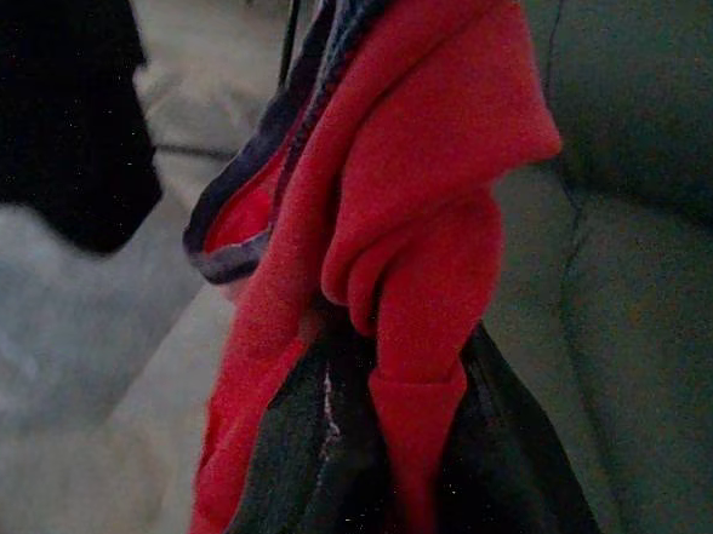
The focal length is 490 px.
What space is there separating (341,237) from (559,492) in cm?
4.0

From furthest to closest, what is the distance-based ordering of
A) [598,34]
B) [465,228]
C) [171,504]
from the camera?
[171,504], [598,34], [465,228]

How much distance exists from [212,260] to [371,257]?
0.074 meters

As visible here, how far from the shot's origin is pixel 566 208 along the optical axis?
21.51 inches

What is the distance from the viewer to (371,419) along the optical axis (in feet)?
0.199

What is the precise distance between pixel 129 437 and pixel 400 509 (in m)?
0.758

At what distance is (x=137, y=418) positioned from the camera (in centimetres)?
72.5

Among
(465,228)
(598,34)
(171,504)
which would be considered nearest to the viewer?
(465,228)

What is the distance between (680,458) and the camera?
437 millimetres

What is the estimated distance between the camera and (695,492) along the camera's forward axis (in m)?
0.421

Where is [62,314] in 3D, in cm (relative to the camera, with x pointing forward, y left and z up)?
(77.6, 47.5, -7.7)

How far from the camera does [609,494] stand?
40.9 cm

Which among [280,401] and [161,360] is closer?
[280,401]

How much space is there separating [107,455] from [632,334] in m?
0.690

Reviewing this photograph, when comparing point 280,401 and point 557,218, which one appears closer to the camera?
point 280,401

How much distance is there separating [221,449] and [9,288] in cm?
86.7

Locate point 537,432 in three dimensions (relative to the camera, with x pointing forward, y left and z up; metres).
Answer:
(0.061, -0.023, -0.021)

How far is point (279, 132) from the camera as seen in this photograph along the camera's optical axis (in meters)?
0.111

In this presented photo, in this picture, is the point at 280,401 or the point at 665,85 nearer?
the point at 280,401

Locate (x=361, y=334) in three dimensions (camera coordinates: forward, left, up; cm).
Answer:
(6.9, -0.1, -1.0)

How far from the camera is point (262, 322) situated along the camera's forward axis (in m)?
0.086

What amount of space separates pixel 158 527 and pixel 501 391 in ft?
2.443

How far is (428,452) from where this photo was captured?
61 millimetres
